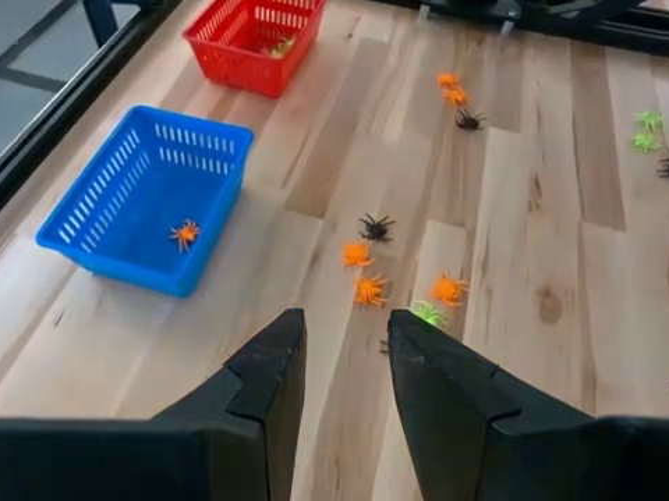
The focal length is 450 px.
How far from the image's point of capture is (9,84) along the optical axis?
5.681 ft

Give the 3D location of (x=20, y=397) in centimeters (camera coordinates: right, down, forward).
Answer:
(-21.9, 10.2, 29.9)

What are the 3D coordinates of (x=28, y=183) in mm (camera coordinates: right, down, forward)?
(-283, -63, 401)

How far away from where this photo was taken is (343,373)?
0.329 meters

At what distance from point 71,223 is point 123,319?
0.083 metres

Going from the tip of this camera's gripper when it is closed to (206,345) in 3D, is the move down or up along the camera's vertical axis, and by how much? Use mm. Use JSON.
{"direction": "down", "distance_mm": 51}

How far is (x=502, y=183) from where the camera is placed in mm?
446

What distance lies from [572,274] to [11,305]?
0.456m

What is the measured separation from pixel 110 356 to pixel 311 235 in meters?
0.185

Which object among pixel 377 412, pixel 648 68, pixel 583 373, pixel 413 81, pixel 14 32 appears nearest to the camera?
pixel 377 412

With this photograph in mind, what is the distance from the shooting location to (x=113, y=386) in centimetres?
30.9

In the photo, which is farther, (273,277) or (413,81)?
(413,81)

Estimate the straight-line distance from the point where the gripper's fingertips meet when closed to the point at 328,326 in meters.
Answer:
0.242

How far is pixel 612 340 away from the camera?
1.186 feet

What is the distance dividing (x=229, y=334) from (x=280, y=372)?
28.0cm

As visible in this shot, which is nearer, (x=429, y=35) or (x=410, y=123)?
(x=410, y=123)

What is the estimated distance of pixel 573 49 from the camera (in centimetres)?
58.0

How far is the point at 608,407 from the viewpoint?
33.1cm

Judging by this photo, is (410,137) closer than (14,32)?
Yes

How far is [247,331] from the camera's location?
34.0 cm

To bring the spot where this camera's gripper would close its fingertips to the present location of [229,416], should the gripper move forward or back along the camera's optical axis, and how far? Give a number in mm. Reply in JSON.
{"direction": "back", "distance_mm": 52}

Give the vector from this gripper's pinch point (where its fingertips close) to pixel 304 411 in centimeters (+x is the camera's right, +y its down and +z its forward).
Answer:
(-2.5, 9.2, 20.2)

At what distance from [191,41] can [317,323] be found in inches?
12.34

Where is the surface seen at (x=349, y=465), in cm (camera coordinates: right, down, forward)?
(0.9, 14.1, 29.5)

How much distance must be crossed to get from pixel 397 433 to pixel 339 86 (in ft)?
1.214

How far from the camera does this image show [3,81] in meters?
1.735

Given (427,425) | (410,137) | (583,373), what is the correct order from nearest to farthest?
(427,425), (583,373), (410,137)
